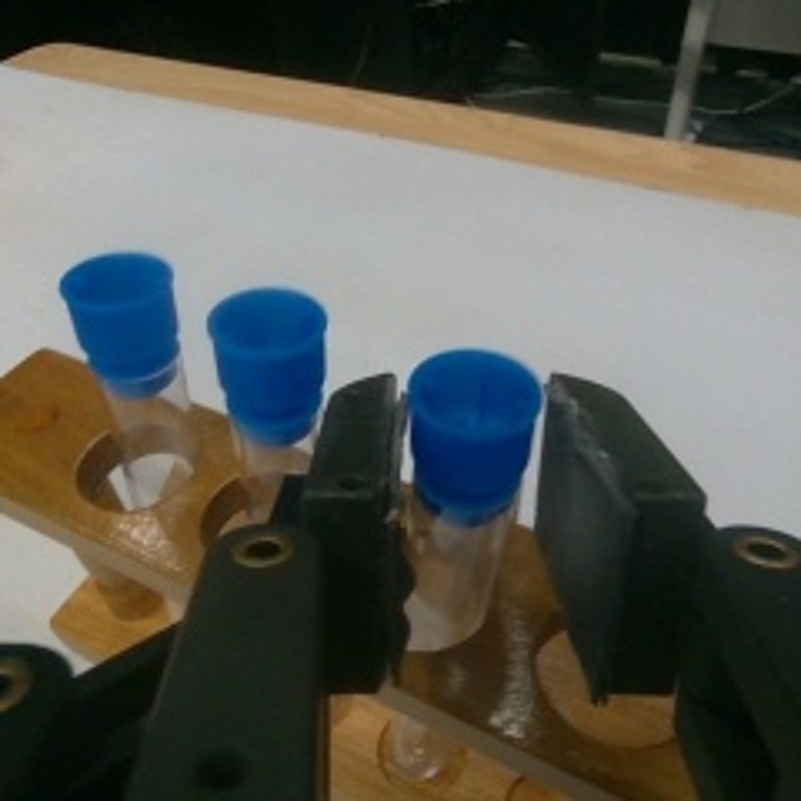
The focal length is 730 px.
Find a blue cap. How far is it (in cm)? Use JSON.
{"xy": [265, 322], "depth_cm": 10.3}
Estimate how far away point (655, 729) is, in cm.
8.4
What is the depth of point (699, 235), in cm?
32.6
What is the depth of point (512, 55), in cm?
203.4
